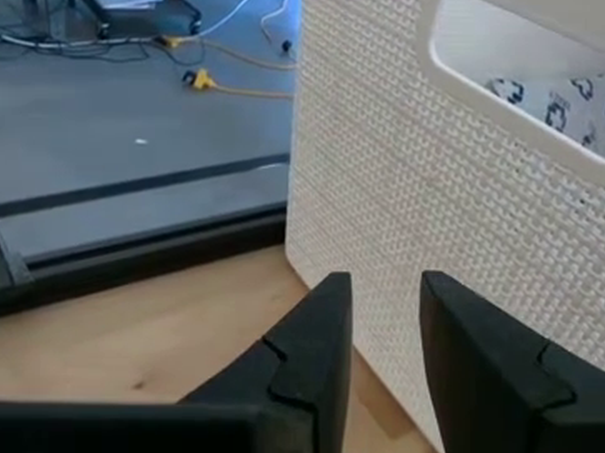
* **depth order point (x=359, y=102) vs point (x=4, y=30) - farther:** point (x=4, y=30)
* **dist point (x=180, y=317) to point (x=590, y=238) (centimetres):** 20.4
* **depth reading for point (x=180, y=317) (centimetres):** 28.9
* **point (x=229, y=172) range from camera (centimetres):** 185.2
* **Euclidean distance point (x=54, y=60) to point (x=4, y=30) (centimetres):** 32.5
